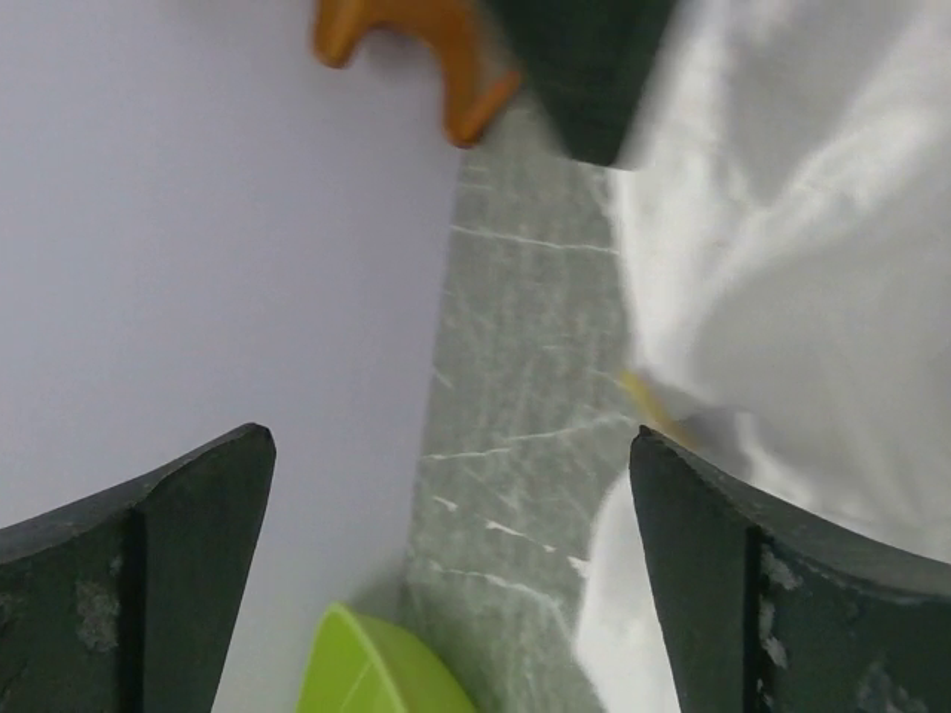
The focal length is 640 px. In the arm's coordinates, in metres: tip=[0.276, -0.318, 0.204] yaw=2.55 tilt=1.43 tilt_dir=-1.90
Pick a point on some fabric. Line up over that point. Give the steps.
Fabric: pixel (859, 193)
Where the gripper would land: (919, 502)
Offset right in the image ≈ 0.070 m (as if seen from straight overhead; perspective puts the point's pixel left of the landing spot)
Offset up in the image ≈ 0.045 m
Image right, in the arm's axes = (cos(yaw), sin(yaw)) = (cos(2.55), sin(2.55)) = (-0.830, 0.558)
Image up, in the arm's axes = (-sin(yaw), cos(yaw)) = (-0.558, -0.830)
Move = offset right × image right + offset up × image up = 0.070 × (-0.830, 0.558) + 0.045 × (-0.558, -0.830) = (-0.083, 0.002) m
Target = tip + move = (0.276, -0.318) + (-0.083, 0.002) = (0.193, -0.316) m
Length of the move = √((-0.083)² + 0.002²) = 0.083 m
Already lined up (within 0.02 m)? 0.083 ≥ 0.02, so no
